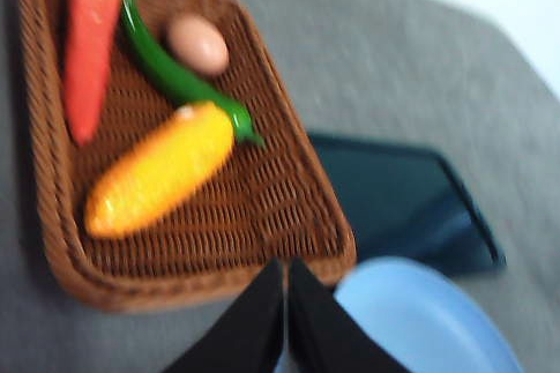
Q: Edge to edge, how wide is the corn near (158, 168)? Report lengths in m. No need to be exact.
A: ~0.05 m.
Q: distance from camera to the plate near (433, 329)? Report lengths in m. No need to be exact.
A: ~0.44 m.
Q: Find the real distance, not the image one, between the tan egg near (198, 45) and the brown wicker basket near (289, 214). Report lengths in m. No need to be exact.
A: ~0.17 m.
